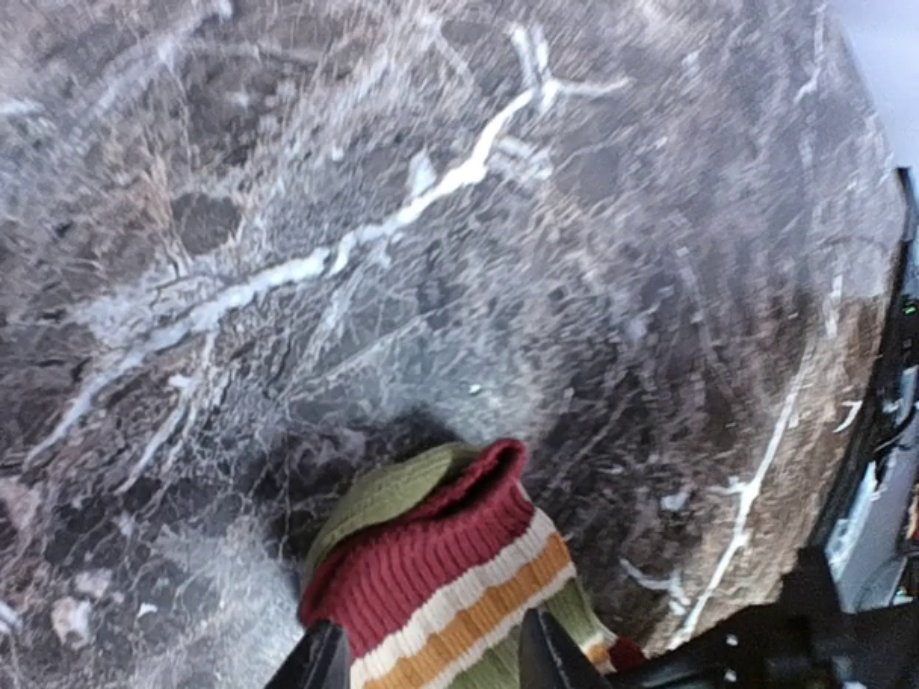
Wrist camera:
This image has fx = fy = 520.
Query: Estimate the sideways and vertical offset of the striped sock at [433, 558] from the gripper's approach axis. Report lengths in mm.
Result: The gripper should go 1 millimeter to the right and 21 millimeters down.
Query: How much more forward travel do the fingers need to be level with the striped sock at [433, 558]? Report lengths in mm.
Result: It's 43 millimeters.
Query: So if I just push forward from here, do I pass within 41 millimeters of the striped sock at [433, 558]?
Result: yes
